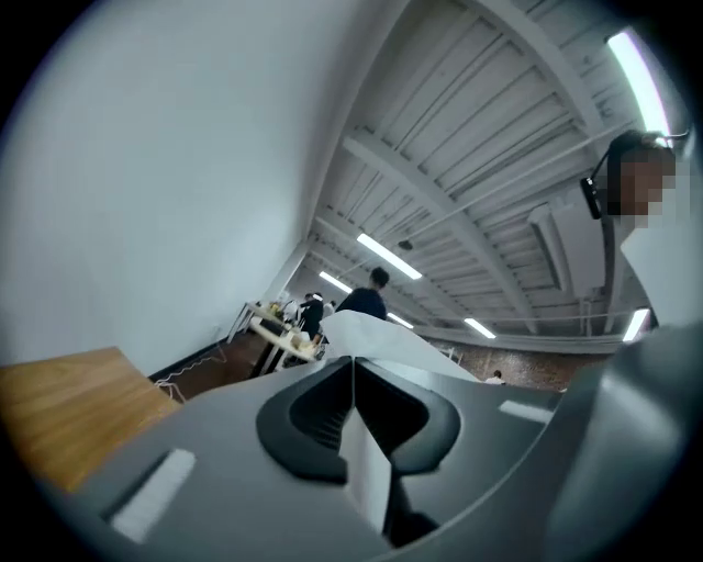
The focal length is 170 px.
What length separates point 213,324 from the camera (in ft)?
4.94

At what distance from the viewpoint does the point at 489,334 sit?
3.02m

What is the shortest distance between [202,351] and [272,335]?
1.02 meters

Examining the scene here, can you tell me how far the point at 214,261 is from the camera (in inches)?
40.26

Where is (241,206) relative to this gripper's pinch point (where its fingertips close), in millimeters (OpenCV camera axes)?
(-739, -542, 849)

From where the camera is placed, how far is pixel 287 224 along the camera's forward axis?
2.17m

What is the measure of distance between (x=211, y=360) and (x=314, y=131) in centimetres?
254.8

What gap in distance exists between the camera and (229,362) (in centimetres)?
168.1

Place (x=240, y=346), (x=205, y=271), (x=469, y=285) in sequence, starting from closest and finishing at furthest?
(x=205, y=271), (x=240, y=346), (x=469, y=285)

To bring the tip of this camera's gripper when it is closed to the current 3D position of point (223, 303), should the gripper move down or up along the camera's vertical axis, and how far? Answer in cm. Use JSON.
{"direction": "down", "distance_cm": 22.0}

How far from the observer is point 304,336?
1.62 metres

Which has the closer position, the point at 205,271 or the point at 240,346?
the point at 205,271

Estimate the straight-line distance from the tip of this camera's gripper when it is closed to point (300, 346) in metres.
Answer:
1.57

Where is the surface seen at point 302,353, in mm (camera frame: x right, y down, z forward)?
(-403, 661, 1345)

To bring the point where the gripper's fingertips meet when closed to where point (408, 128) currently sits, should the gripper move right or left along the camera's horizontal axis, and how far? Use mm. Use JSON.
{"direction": "right", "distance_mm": 577}

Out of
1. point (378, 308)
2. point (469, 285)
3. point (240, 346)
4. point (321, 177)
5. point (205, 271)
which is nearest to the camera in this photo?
point (205, 271)

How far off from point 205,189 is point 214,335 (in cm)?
185.1

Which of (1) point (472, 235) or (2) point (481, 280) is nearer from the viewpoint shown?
(1) point (472, 235)

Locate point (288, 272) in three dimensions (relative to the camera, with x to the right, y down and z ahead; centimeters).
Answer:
(-144.3, -13.9, 382.3)

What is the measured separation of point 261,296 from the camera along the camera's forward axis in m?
3.31

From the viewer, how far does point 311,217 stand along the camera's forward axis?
281.2 centimetres

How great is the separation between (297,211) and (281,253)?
95.4 cm

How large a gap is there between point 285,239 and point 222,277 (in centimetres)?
140.2

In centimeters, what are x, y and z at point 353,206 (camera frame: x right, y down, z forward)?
(7.5, -122.8, 269.5)

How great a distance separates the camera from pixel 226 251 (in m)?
1.12

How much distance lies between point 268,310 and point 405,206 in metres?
2.82

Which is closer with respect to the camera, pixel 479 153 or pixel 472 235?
pixel 479 153
